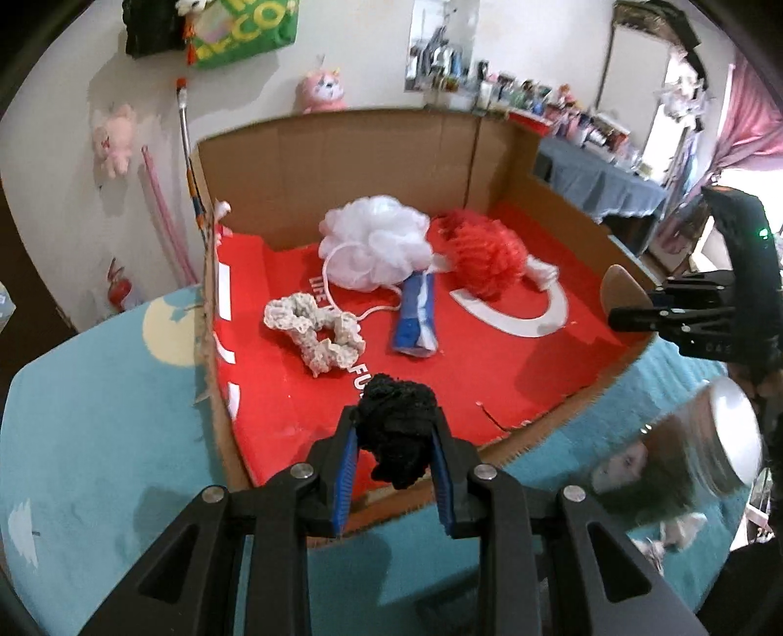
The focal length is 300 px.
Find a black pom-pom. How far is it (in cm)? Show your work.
Location: (395, 411)
Edge pixels: (387, 482), (400, 380)
Size in the image = √((400 - 387)² + (482 - 380)²) = 103 px
True size ≈ 4.1 cm
Depth = focal length × true size / size in the image = 300 × 4.1 / 103 = 11.9 cm
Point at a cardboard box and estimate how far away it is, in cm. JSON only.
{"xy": [281, 173], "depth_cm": 22.6}
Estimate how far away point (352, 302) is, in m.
0.248
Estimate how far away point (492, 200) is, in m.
0.354
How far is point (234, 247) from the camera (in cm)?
23.2
